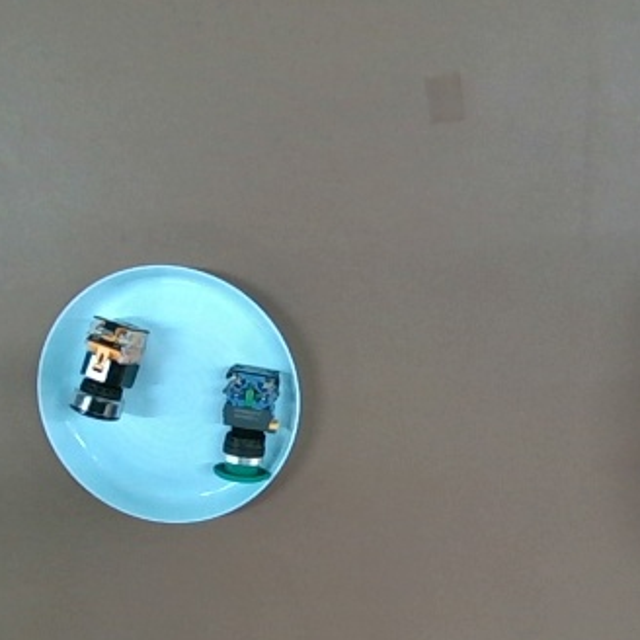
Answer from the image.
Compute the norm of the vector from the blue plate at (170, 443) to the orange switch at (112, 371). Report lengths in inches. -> Around 2.9 inches, point to point.
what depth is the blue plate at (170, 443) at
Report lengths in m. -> About 0.546 metres.
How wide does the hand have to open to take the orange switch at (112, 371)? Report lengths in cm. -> My estimate is 3.5 centimetres.
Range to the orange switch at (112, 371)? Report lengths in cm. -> 50.1 centimetres, roughly.
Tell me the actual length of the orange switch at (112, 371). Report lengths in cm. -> I make the orange switch at (112, 371) about 6.5 centimetres.
